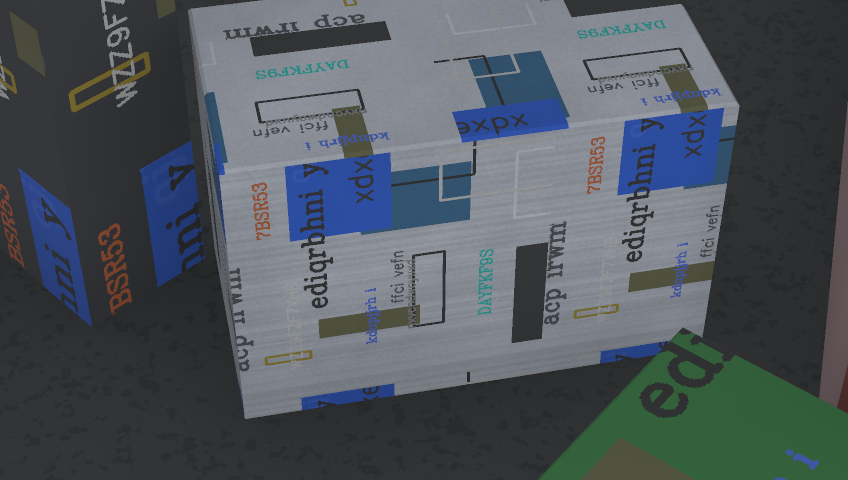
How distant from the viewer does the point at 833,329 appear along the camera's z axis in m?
0.415

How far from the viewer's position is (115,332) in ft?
1.451

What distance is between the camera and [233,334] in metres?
0.415

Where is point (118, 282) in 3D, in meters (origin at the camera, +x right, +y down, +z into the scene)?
(-0.079, 0.011, 0.441)

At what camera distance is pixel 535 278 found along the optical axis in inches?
16.04

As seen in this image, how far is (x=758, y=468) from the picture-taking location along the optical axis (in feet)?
1.109

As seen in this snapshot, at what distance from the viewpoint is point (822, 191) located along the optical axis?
1.587 feet

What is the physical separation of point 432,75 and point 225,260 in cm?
6.5

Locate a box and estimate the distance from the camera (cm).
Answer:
(455,188), 38.3 cm

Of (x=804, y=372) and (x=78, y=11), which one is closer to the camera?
(x=78, y=11)

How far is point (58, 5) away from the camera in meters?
0.379

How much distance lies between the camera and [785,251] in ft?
1.526

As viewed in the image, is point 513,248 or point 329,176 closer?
point 329,176

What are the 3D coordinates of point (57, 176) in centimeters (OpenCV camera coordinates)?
(-8.8, -1.5, 41.0)

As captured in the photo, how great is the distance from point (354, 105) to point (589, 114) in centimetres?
5.3

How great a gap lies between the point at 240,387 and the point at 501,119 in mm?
97

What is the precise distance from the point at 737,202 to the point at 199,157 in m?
0.155

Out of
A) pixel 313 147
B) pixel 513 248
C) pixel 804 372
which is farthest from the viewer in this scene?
pixel 804 372
